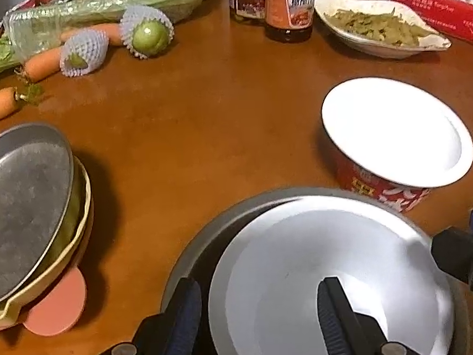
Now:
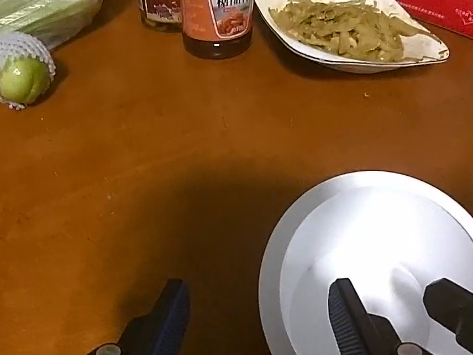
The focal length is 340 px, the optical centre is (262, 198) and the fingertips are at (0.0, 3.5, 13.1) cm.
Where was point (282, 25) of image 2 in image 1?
[333, 24]
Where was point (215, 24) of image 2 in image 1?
[289, 17]
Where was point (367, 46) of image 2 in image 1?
[391, 39]
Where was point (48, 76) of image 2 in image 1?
[168, 39]
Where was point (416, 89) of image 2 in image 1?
[428, 71]
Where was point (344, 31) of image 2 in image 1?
[376, 30]
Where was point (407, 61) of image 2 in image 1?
[419, 48]
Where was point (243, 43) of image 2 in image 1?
[306, 33]
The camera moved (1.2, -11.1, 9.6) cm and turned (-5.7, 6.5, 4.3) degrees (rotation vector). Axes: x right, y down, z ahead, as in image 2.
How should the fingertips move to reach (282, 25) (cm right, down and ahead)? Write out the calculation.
In image 1: (333, 24)
Lens distortion: too large to triangulate
Depth ≈ 27.3 cm
Right of the camera ≈ 1.8 cm
Down from the camera ≈ -15.3 cm
Offset = (right, down, depth) − fingertips = (1.8, -15.3, 27.3) − (0.0, 3.5, 13.1) = (1.8, -18.8, 14.2) cm
Between the fingers? no
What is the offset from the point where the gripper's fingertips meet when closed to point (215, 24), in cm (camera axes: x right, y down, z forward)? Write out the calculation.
In image 1: (289, 17)
Lens distortion: too large to triangulate
Depth ≈ 23.8 cm
Right of the camera ≈ -3.6 cm
Down from the camera ≈ -13.6 cm
Offset = (right, down, depth) − fingertips = (-3.6, -13.6, 23.8) − (0.0, 3.5, 13.1) = (-3.6, -17.1, 10.7) cm
Between the fingers? no
